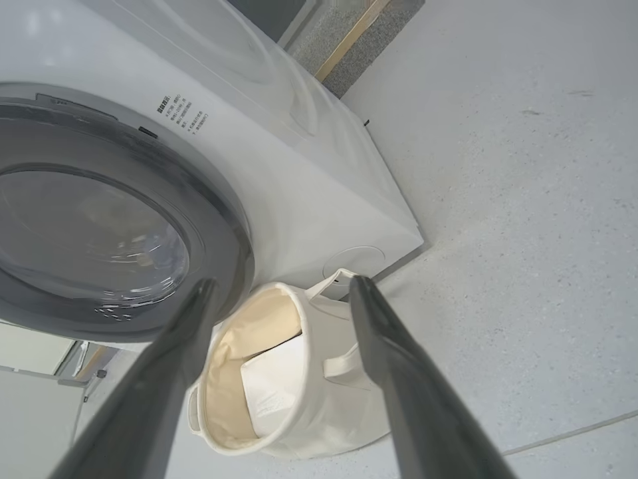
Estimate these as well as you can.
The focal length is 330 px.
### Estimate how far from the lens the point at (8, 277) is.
I'd estimate 46.8 cm.

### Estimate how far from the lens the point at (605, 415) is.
I'd estimate 36.4 cm.

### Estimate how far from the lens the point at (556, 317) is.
I'd estimate 43.5 cm.

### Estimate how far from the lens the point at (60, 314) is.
I'd estimate 53.8 cm.

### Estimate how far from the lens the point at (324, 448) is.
I'd estimate 46.6 cm.

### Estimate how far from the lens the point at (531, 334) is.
I'd estimate 44.6 cm.

